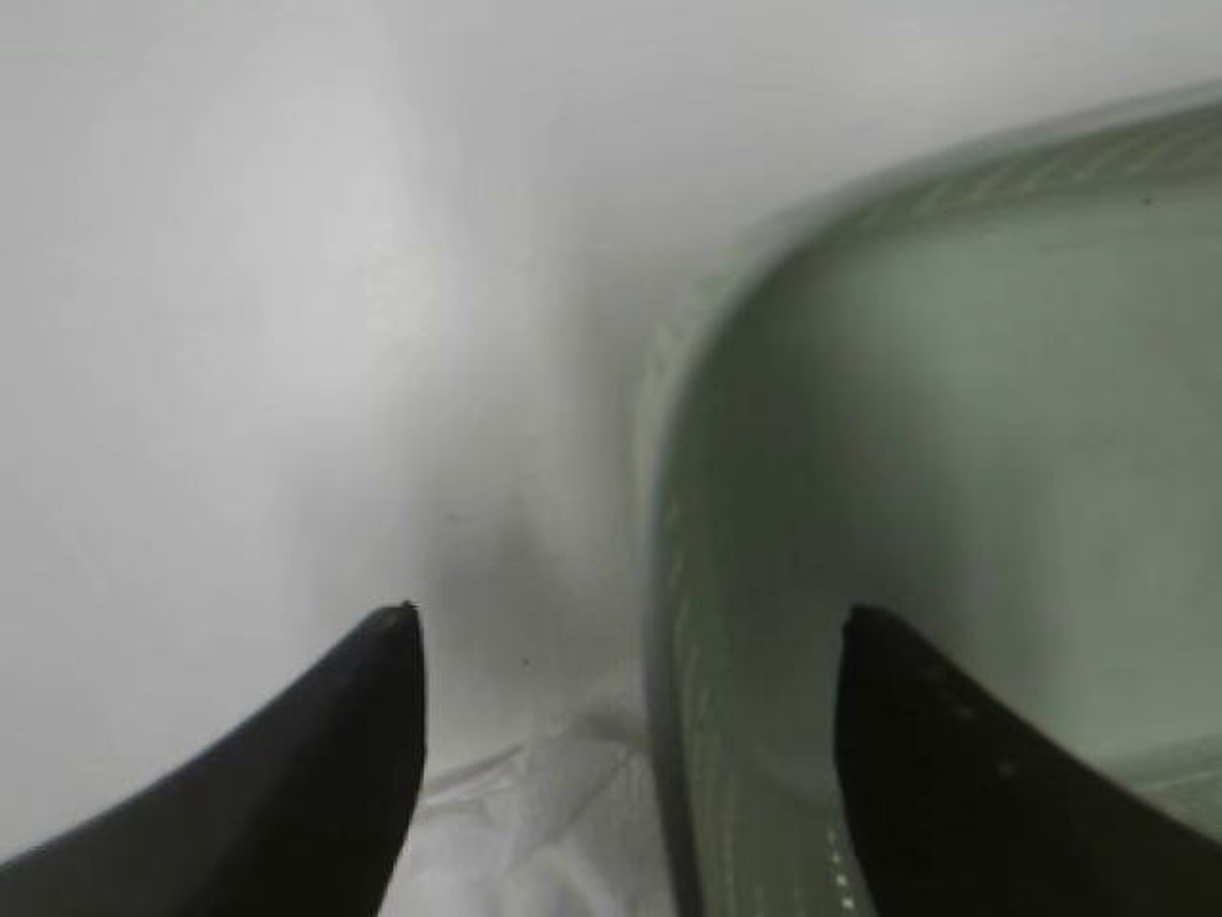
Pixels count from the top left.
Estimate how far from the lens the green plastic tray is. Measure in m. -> 0.188 m.
